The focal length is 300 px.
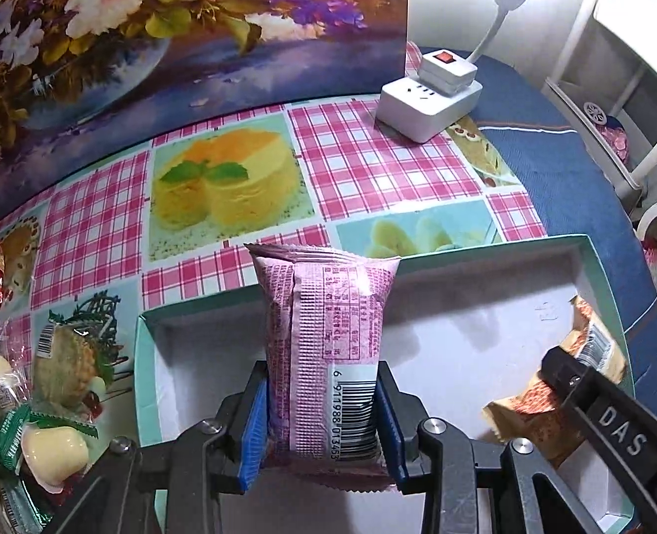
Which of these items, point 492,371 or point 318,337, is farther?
point 492,371

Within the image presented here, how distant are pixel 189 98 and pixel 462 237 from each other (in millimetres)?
243

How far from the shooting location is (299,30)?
0.192m

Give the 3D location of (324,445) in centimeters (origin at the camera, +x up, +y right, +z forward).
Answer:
(-5.9, -0.1, 8.8)

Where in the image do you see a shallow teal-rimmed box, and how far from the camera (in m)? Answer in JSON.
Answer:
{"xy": [149, 378], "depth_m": 0.126}

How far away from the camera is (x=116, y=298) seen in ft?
0.540

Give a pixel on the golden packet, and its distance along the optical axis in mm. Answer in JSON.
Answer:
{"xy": [534, 402], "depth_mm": 115}

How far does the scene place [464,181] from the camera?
209 mm

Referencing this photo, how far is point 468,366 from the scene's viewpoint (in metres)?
0.152

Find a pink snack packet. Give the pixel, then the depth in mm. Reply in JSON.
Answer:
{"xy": [327, 348], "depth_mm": 98}

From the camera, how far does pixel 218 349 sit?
0.501 ft

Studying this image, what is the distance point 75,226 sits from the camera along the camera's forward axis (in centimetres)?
18.9

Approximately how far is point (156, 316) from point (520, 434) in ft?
0.642

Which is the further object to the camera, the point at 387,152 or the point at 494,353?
the point at 387,152

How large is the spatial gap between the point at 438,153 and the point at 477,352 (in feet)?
0.505

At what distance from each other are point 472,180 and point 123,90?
0.970 ft

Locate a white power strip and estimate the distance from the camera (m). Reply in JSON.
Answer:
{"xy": [428, 96], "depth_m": 0.208}

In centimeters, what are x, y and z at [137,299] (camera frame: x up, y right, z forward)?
(-1.9, -12.2, 16.5)

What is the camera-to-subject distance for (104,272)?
0.564 feet

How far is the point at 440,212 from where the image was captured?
0.640 feet

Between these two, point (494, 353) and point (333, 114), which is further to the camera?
point (333, 114)
